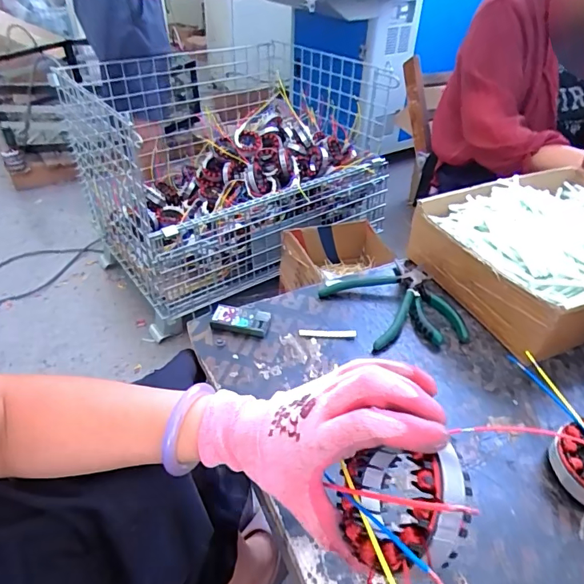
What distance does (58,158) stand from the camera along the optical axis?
6.959 ft

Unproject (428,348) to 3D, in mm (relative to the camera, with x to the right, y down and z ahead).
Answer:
(162, 66, 539)

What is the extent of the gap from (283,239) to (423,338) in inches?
30.65

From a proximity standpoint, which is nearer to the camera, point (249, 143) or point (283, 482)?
point (283, 482)

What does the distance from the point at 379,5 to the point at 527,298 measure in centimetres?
167.6

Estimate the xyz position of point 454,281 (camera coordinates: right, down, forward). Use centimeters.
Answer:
(20.6, -1.3, 57.9)

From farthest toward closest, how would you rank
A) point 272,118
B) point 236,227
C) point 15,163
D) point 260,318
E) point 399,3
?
1. point 15,163
2. point 399,3
3. point 272,118
4. point 236,227
5. point 260,318

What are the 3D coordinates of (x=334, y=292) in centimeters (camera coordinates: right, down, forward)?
(5.7, 0.1, 60.7)

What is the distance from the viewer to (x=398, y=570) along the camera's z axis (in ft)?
0.810

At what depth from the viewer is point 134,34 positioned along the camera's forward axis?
1.483 meters

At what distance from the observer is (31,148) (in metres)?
2.128

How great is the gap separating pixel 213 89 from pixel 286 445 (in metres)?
2.000

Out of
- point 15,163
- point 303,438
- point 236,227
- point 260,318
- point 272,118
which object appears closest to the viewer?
point 303,438

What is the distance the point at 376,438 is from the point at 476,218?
0.447 m

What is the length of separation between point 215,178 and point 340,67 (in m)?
0.536

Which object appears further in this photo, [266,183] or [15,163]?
[15,163]

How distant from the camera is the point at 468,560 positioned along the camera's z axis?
1.175 feet

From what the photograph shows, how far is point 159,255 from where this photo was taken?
1.157 metres

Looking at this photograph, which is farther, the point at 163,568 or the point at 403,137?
the point at 403,137

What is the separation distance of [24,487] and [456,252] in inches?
19.85

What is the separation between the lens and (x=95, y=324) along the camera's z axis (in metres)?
1.371

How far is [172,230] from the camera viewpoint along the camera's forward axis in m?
1.139

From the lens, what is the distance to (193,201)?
1436 mm
